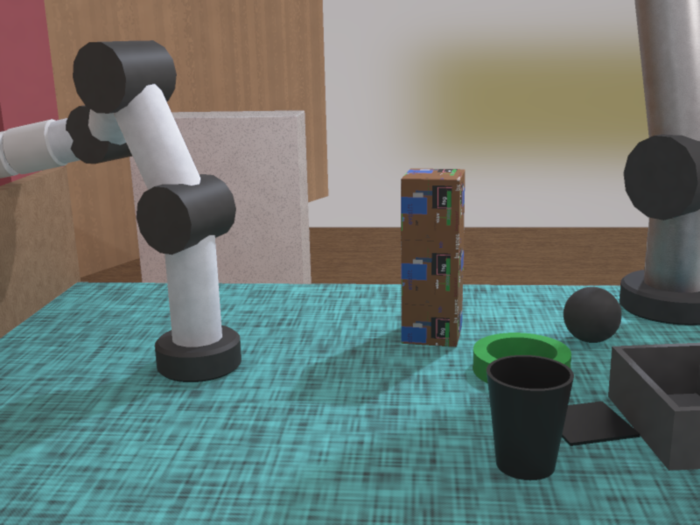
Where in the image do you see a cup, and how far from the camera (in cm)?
(528, 413), 62.7 cm

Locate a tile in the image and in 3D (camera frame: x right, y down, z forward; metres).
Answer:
[595, 424], at (0.230, 0.152, 0.735)

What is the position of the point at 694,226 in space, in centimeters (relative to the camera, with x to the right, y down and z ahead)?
(42.7, -4.5, 97.1)

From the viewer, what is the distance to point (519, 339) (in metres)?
0.893

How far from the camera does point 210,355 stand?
844 millimetres

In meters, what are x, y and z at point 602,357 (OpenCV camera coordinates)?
(0.287, 0.108, 0.893)

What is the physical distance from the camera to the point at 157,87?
830 mm

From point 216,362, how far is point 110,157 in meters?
0.314

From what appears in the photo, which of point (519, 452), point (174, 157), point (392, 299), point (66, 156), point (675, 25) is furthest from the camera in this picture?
point (392, 299)

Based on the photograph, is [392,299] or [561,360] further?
[392,299]

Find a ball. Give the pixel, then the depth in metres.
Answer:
[592,314], 0.898 metres

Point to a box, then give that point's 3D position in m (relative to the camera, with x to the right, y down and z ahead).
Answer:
(432, 255), at (0.095, -0.008, 0.905)

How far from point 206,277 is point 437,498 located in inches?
13.97

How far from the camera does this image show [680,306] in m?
0.973

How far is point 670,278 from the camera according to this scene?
997 millimetres

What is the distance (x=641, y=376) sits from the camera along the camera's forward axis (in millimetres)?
712

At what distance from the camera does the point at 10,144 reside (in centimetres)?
99.5

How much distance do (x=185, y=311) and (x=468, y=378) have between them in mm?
314

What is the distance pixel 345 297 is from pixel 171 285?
32.6cm

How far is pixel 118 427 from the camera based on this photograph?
0.757 metres
